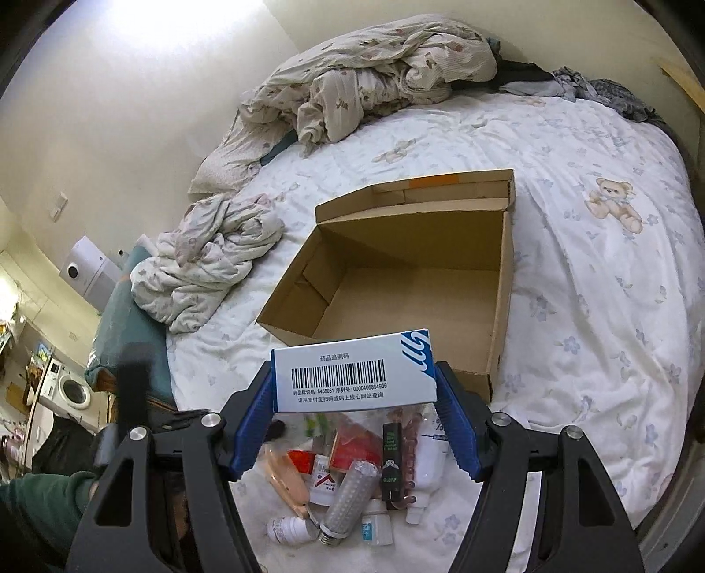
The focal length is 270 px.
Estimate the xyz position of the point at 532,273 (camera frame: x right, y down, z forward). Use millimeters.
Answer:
(224, -25, 286)

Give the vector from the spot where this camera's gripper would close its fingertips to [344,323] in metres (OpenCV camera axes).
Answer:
(-0.015, 0.008, 0.273)

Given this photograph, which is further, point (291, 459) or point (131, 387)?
point (291, 459)

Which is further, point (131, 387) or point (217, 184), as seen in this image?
point (217, 184)

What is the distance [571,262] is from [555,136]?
405 mm

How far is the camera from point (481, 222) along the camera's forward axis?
27.4 centimetres

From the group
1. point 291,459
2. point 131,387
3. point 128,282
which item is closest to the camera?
point 131,387

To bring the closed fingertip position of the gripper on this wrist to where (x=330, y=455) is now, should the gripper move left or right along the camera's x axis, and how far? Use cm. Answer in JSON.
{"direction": "left", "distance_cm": 2.5}

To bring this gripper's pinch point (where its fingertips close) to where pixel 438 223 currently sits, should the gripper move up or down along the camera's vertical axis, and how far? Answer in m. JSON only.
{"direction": "up", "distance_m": 0.121}

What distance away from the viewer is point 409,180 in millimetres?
474

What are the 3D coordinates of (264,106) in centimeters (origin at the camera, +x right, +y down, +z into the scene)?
(-47.0, -98.0, 111.5)

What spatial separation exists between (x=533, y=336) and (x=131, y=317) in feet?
2.792

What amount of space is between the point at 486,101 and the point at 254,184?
1.078 m

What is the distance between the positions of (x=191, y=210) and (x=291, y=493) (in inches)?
27.78

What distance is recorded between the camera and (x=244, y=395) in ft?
0.276

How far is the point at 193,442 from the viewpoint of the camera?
0.057 meters

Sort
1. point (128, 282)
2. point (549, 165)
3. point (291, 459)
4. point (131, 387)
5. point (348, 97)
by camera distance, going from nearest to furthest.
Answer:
1. point (131, 387)
2. point (291, 459)
3. point (549, 165)
4. point (128, 282)
5. point (348, 97)

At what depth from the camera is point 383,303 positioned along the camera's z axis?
390mm

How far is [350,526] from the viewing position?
0.196 meters

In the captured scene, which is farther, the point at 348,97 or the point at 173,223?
the point at 173,223

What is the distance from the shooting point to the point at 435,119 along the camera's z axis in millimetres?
692

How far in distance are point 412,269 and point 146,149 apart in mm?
1616

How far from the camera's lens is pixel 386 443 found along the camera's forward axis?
224 mm

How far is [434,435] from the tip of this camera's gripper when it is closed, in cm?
15.4

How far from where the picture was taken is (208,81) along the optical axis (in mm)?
1044

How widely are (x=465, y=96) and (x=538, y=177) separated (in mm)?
621

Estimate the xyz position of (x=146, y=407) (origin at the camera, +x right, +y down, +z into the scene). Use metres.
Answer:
(-0.136, 0.074, 0.127)
